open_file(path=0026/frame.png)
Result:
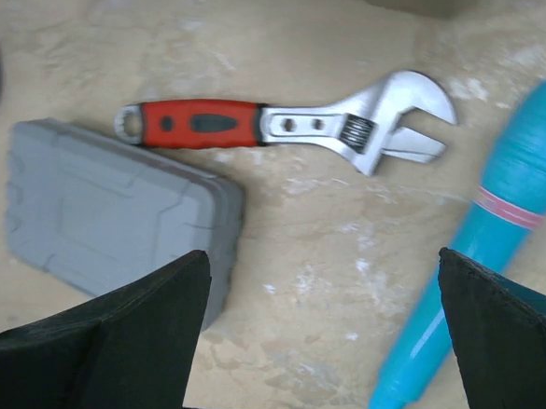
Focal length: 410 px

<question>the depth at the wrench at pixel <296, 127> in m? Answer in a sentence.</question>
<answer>I'd estimate 0.268 m.</answer>
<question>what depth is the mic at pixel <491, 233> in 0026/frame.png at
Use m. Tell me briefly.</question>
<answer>0.199 m.</answer>
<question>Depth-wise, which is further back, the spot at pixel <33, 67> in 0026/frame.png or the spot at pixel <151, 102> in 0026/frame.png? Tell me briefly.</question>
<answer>Looks like the spot at pixel <33, 67> in 0026/frame.png.</answer>
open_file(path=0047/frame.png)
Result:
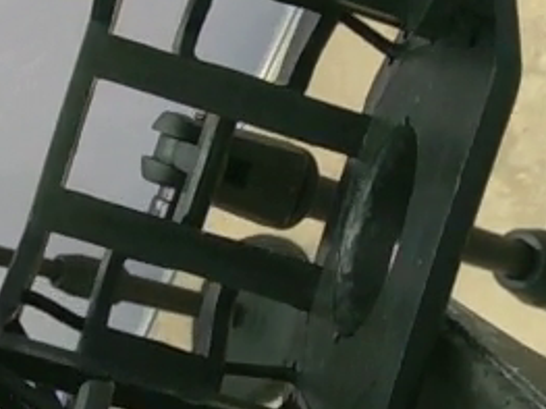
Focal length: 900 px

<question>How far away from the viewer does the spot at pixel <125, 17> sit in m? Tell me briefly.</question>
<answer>Close to 0.649 m.</answer>
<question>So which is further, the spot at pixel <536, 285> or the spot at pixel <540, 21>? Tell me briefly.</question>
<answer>Farther: the spot at pixel <540, 21></answer>
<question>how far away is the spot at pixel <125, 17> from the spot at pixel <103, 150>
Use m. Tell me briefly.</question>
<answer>About 0.103 m apart.</answer>
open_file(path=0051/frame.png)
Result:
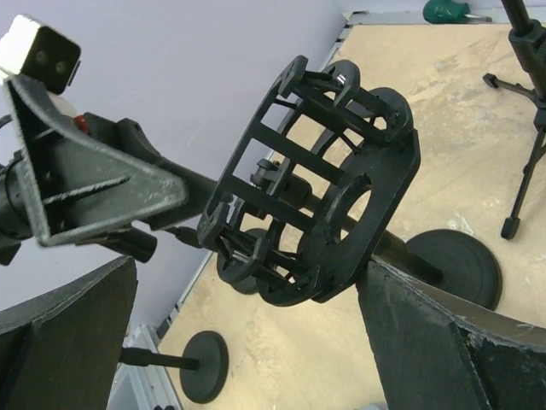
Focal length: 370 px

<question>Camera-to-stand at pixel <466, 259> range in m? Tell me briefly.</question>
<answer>0.385 m, roughly.</answer>
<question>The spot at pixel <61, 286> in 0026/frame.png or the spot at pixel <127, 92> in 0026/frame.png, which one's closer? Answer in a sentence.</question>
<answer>That would be the spot at pixel <127, 92> in 0026/frame.png.</answer>
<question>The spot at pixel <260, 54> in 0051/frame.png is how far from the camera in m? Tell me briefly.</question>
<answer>Maybe 0.666 m.</answer>
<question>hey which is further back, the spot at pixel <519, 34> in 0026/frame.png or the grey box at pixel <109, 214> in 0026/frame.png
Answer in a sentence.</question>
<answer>The grey box at pixel <109, 214> in 0026/frame.png, it's more distant.</answer>
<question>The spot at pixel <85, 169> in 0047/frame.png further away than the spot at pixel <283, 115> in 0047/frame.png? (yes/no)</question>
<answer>Yes.</answer>
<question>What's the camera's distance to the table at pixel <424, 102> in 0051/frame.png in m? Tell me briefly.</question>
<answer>Somewhere near 0.503 m.</answer>
